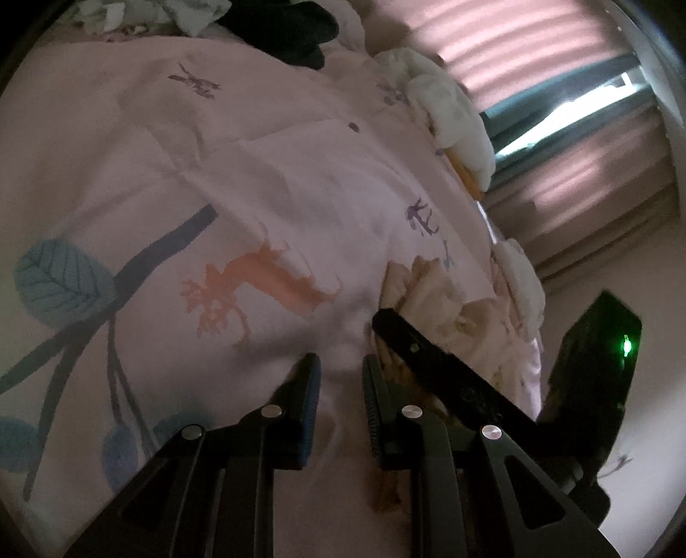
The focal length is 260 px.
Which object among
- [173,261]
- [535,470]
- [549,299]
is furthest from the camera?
[549,299]

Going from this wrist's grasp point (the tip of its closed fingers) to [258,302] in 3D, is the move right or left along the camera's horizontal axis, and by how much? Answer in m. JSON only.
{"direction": "left", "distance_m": 0.034}

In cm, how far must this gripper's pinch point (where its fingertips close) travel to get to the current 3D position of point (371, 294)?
5.6

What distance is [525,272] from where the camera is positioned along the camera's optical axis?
605mm

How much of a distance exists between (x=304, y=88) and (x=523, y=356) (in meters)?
0.847

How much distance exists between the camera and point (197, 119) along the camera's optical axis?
0.367 ft

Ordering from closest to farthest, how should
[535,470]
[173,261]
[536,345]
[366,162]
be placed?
[535,470]
[173,261]
[366,162]
[536,345]

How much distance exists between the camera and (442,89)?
1.489ft

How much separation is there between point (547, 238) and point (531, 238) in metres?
0.110

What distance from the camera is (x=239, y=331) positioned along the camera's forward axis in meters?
0.089

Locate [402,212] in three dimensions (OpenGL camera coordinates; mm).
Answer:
(74, 102, -315)

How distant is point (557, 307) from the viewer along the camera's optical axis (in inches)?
46.42

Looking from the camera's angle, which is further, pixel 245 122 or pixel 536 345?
pixel 536 345

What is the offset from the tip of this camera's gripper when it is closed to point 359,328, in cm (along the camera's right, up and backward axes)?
(0.9, 1.5, -1.5)

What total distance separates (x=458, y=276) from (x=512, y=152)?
41.06 inches

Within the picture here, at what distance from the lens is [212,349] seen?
0.256 ft

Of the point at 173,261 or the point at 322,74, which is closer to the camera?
the point at 173,261

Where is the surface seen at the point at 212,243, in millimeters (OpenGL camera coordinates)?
(-53, 20, -95)

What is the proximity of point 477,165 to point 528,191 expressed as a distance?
2.291ft

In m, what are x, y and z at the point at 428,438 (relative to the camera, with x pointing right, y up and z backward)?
(0.024, -0.042, -0.065)

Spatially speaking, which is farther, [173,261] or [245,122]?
[245,122]

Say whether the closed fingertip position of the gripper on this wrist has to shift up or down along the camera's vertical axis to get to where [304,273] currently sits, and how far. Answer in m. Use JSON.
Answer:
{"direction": "up", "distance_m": 0.045}

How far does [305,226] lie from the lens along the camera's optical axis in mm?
146

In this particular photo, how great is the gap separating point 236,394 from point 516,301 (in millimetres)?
711

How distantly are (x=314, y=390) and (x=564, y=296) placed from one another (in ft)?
5.591

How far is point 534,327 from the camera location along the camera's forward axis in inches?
22.78

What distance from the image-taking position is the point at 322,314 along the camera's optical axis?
12.6cm
